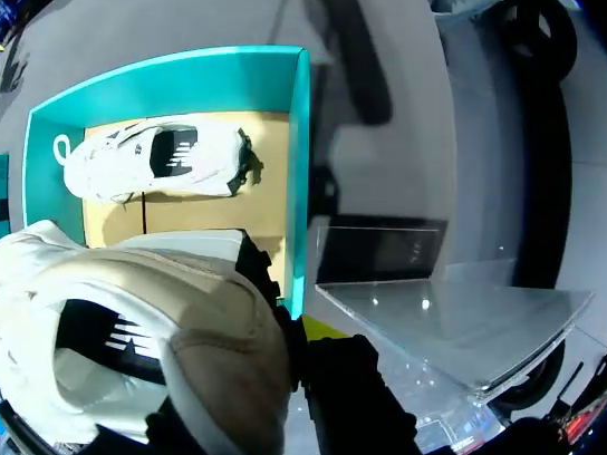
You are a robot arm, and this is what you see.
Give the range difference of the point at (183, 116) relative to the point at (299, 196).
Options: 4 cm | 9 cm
9 cm
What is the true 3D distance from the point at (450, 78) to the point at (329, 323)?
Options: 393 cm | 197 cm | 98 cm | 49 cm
49 cm
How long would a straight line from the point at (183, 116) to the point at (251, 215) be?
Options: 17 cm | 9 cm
17 cm
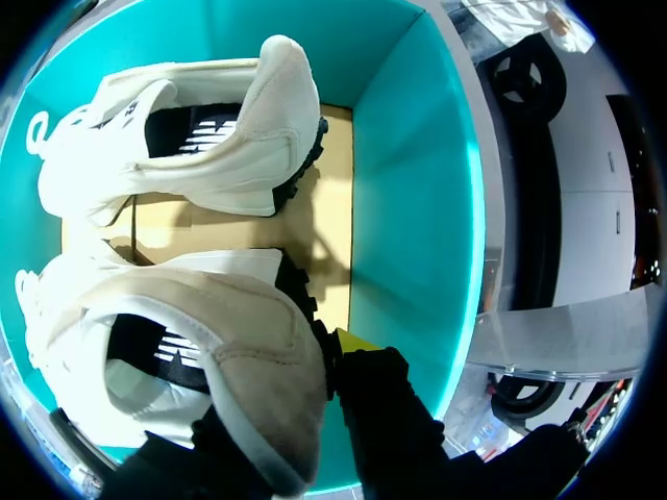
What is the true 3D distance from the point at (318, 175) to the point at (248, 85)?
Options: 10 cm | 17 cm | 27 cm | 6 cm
10 cm
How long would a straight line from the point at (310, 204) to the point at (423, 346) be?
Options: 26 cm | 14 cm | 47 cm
14 cm
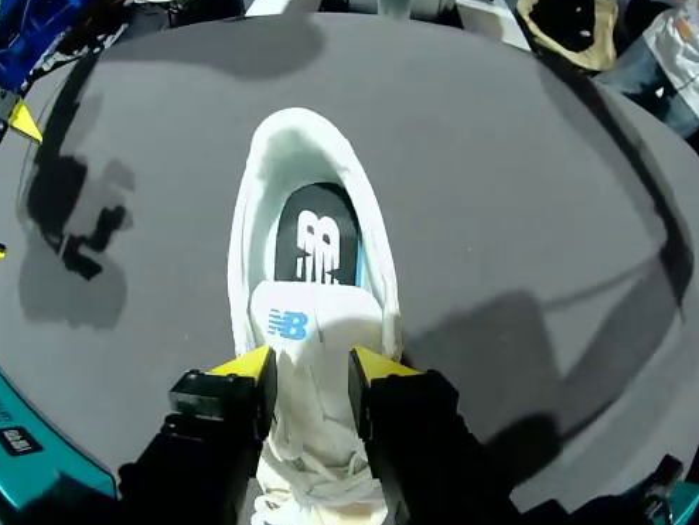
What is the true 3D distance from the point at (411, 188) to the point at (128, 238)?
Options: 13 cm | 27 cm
27 cm
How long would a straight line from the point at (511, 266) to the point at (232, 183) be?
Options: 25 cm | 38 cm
25 cm
